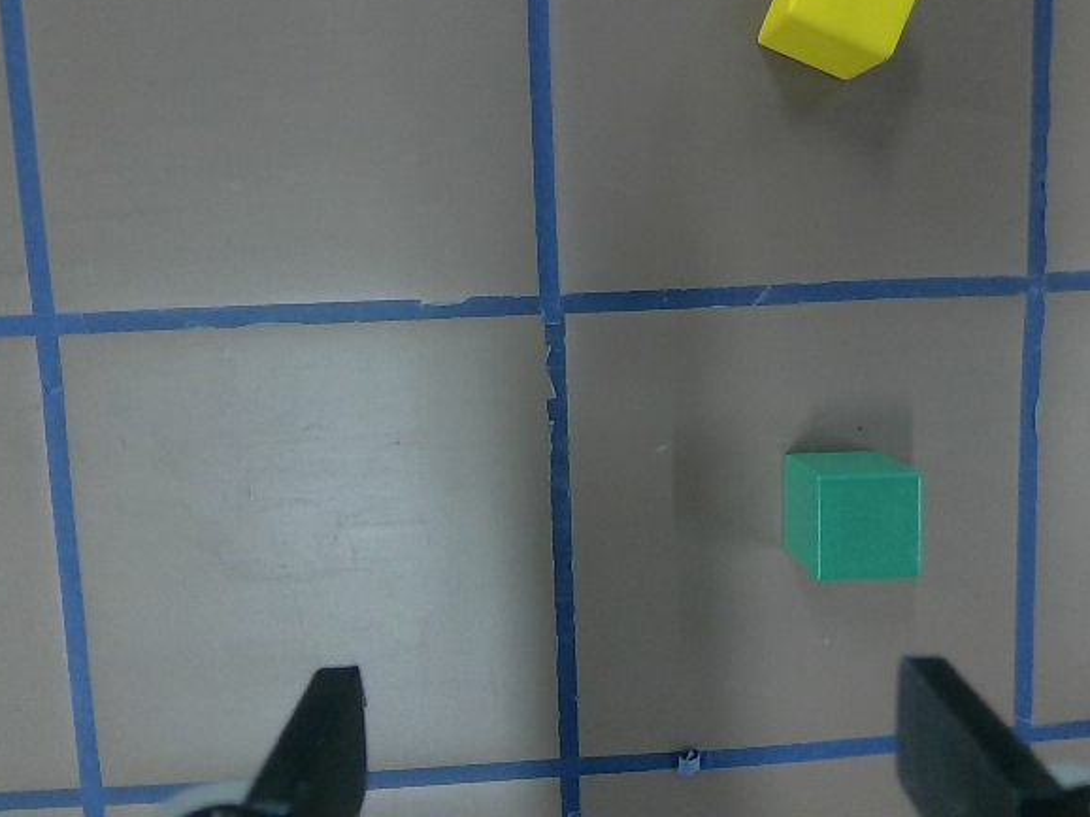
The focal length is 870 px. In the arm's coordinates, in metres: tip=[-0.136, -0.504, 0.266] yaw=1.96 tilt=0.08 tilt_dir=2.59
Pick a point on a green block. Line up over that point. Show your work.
Green block: pixel (855, 504)
Going straight down, the gripper lands at: (551, 448)
Offset right in the picture ≈ 0.132 m
Offset up in the picture ≈ -0.022 m
Picture right, in the arm's axes = (cos(yaw), sin(yaw)) = (cos(1.96), sin(1.96)) = (-0.379, 0.925)
Picture up, in the arm's axes = (-sin(yaw), cos(yaw)) = (-0.925, -0.379)
Move = offset right * picture right + offset up * picture up = 0.132 * (-0.379, 0.925) + (-0.022) * (-0.925, -0.379) = (-0.030, 0.130) m
Goal = tip + move = (-0.136, -0.504) + (-0.030, 0.130) = (-0.166, -0.374) m
Length of the move = sqrt((-0.030)^2 + 0.130^2) = 0.133 m
Lined up before the move (within 0.02 m)? 0.133 >= 0.02, so no
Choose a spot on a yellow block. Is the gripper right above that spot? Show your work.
Yellow block: pixel (838, 16)
Going straight down, the gripper lands at: (551, 448)
Offset right in the picture ≈ 0.121 m
Offset up in the picture ≈ 0.188 m
Picture right, in the arm's axes = (cos(yaw), sin(yaw)) = (cos(1.96), sin(1.96)) = (-0.379, 0.925)
Picture up, in the arm's axes = (-sin(yaw), cos(yaw)) = (-0.925, -0.379)
Move = offset right * picture right + offset up * picture up = 0.121 * (-0.379, 0.925) + 0.188 * (-0.925, -0.379) = (-0.220, 0.041) m
Goal = tip + move = (-0.136, -0.504) + (-0.220, 0.041) = (-0.356, -0.463) m
Length of the move = sqrt((-0.220)^2 + 0.041^2) = 0.224 m
Lined up (within 0.02 m)? 0.224 >= 0.02, so no
